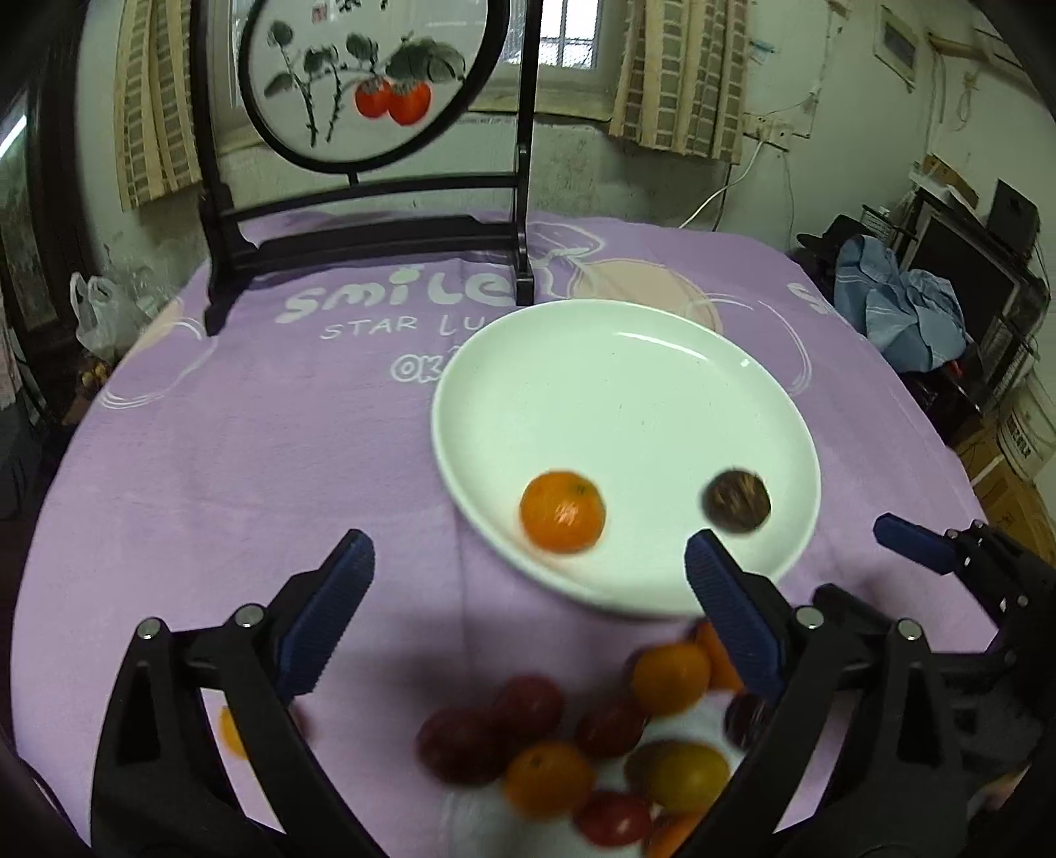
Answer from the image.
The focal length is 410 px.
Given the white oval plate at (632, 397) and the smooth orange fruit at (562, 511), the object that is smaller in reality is the smooth orange fruit.
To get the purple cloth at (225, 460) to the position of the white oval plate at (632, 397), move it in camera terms 0.287 m right, 0.045 m up and 0.067 m forward.
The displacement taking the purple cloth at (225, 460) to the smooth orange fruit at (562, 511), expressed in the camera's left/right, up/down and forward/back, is 0.227 m right, 0.014 m down and 0.038 m back.
